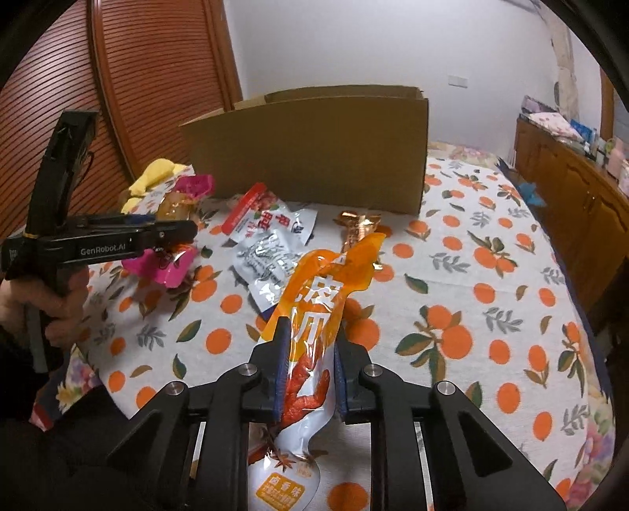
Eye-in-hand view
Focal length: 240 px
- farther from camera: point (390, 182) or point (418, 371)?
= point (390, 182)
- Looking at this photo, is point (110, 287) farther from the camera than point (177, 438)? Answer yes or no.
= yes
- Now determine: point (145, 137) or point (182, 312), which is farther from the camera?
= point (145, 137)
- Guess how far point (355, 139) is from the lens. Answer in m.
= 0.202
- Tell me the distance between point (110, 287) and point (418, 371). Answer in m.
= 0.326
